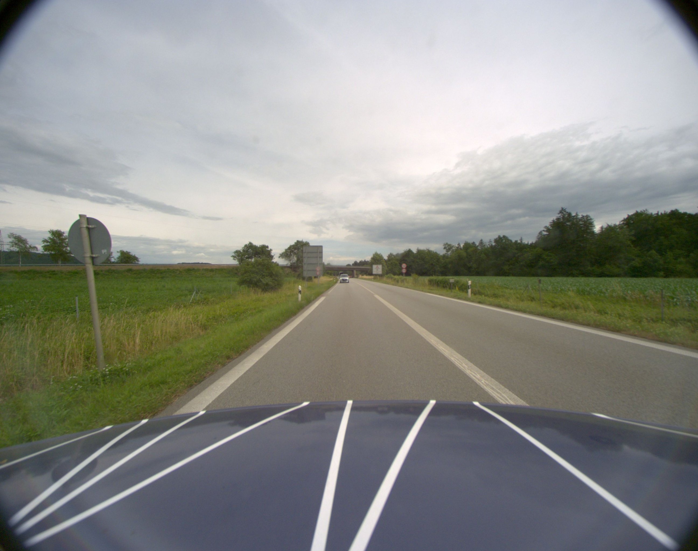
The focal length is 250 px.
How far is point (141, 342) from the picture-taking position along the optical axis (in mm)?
6874

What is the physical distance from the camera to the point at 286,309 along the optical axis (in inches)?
422

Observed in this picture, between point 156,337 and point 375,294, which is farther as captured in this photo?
point 375,294

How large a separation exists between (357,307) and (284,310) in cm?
359

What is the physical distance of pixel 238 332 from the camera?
6689 mm

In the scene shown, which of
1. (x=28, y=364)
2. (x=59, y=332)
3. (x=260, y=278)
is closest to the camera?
(x=28, y=364)

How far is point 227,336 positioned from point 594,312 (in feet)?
52.2

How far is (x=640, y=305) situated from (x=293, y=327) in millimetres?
17769

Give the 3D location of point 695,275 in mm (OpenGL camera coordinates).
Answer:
(106113, 730, -75382)

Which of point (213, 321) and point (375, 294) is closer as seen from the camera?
point (213, 321)

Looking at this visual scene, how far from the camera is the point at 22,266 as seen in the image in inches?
2783

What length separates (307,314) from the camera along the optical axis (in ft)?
35.6

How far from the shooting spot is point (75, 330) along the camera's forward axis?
7.87 meters

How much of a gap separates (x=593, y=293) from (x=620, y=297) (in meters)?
3.86

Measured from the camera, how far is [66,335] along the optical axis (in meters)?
7.24

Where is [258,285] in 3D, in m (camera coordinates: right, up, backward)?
(-9.37, -0.69, -24.93)

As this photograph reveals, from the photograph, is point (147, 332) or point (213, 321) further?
point (213, 321)

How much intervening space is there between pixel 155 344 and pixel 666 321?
17.7m

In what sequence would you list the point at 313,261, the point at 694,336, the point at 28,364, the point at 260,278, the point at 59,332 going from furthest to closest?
the point at 313,261
the point at 260,278
the point at 694,336
the point at 59,332
the point at 28,364

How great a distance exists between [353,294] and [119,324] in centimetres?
1459

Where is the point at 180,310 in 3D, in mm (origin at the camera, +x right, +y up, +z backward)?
(-8382, -1602, -12051)

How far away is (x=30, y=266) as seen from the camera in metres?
71.7

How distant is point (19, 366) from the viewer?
16.4 ft
